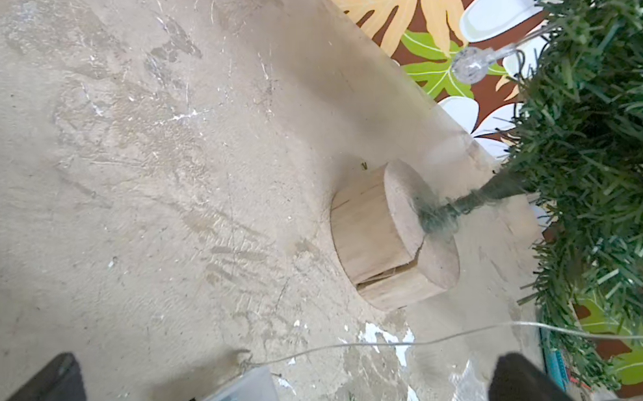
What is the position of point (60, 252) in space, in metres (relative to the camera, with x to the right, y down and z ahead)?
(-0.105, 0.019, 0.172)

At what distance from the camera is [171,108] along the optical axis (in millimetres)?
249

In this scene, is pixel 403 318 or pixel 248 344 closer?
pixel 248 344

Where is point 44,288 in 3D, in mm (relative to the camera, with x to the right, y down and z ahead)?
(-105, 30, 164)

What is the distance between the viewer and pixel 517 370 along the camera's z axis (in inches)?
3.82

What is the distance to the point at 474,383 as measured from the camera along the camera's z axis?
0.40 m

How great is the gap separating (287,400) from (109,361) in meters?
0.10

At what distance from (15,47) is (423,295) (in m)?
0.28

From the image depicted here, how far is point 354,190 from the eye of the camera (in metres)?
0.33

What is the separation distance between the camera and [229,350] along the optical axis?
8.68 inches

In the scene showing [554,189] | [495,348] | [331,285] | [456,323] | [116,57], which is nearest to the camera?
[116,57]

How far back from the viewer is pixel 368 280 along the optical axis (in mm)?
316

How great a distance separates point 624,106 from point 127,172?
23.2 cm

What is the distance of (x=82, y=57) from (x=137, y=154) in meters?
0.06

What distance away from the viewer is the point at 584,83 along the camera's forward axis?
0.19 meters

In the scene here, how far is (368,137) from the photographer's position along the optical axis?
0.44 metres

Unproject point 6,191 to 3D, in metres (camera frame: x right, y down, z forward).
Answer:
(-0.124, -0.004, 0.163)

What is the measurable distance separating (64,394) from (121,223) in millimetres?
119

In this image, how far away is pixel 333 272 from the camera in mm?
310

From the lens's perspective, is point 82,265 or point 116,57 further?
point 116,57

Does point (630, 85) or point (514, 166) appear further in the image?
point (514, 166)

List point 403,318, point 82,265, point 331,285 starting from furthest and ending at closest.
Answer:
point 403,318
point 331,285
point 82,265

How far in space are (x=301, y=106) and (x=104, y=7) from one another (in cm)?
17.4
